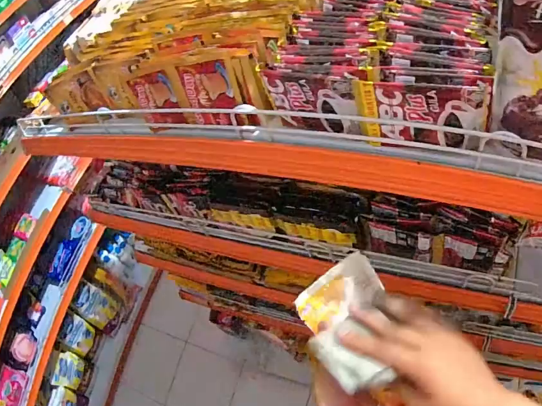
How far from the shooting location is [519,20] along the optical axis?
21.0 cm

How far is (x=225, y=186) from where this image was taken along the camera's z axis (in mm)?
594

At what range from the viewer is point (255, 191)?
1.867 ft

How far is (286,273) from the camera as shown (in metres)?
0.72

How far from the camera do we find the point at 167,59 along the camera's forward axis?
1.305 feet

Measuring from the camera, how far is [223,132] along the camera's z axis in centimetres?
41.9

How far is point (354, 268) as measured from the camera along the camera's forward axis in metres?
0.42
